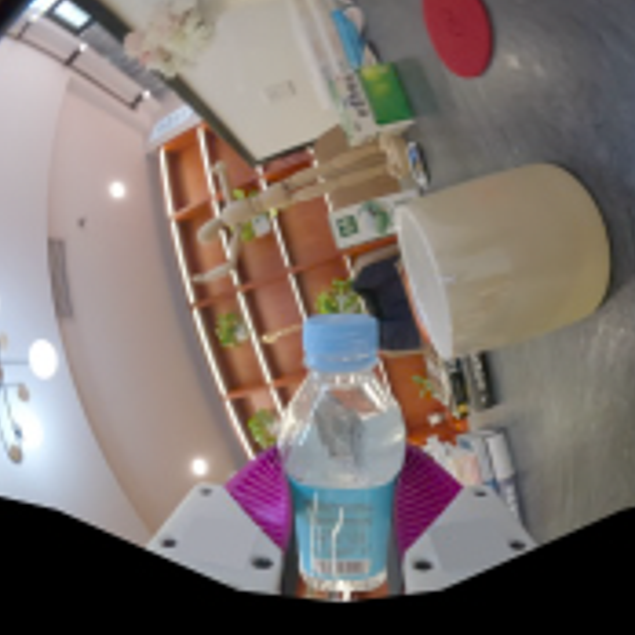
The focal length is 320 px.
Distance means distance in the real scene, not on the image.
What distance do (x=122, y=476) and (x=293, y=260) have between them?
6.643 feet

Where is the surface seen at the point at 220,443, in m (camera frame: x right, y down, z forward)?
(-0.844, 1.076, 2.505)

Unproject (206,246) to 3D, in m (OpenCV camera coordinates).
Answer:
(-0.981, -0.615, 2.628)

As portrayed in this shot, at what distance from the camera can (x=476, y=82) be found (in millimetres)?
143

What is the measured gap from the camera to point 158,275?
7.744 ft

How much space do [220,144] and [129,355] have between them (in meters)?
1.929

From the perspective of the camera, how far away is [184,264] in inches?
96.89

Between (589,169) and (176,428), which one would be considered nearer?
(589,169)

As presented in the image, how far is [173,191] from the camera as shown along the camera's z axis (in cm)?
252.4

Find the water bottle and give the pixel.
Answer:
(344,454)

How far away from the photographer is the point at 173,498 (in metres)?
1.734

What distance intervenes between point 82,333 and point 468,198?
2.005 metres

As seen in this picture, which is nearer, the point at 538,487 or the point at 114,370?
the point at 538,487

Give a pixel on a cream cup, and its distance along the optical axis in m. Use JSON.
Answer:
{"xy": [501, 257], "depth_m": 0.103}

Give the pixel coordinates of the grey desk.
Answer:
[607, 125]

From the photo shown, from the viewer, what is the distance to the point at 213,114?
855 mm

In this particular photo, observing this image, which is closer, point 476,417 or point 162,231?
point 476,417

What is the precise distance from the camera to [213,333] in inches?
103.37

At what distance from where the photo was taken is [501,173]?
0.396ft

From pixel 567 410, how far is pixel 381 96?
0.351 metres
